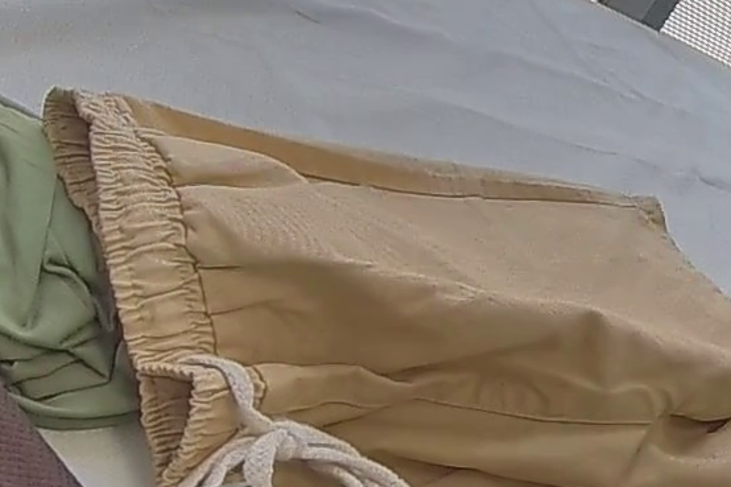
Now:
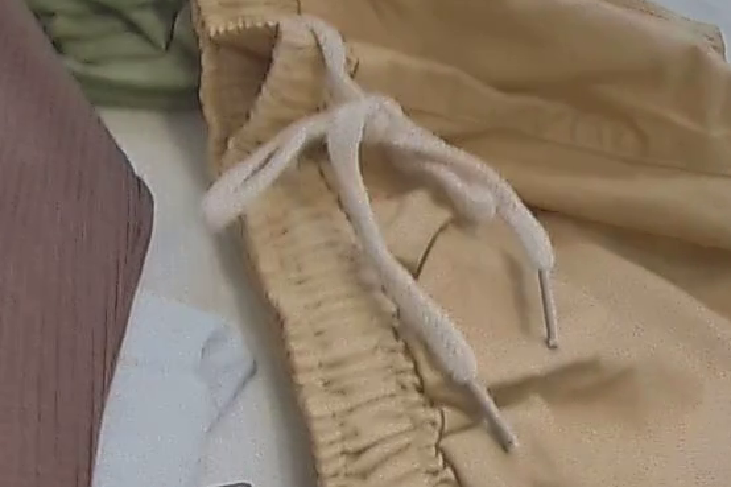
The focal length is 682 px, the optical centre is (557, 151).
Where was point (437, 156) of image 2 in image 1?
[343, 463]
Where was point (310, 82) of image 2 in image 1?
[226, 415]
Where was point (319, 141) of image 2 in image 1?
[239, 469]
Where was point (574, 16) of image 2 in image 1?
[467, 305]
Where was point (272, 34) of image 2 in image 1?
[188, 380]
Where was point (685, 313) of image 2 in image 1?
out of view
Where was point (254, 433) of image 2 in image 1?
out of view
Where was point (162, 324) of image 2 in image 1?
out of view
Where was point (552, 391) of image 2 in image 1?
out of view
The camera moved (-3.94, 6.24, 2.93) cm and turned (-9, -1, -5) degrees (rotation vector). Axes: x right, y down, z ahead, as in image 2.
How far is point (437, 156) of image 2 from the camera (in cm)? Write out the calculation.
In image 1: (343, 463)
Lens distortion: too large to triangulate
Depth ~ 19.7 cm
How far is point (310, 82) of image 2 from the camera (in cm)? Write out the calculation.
In image 1: (226, 415)
Lens distortion: too large to triangulate
Depth ~ 17.7 cm
